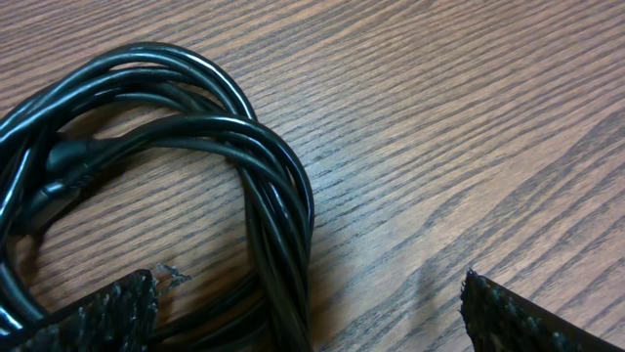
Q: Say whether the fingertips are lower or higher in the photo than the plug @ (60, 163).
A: lower
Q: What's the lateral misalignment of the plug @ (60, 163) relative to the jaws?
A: left by 8.1 cm
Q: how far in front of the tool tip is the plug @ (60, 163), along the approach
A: about 2.2 cm
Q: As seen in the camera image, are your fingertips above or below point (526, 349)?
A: above
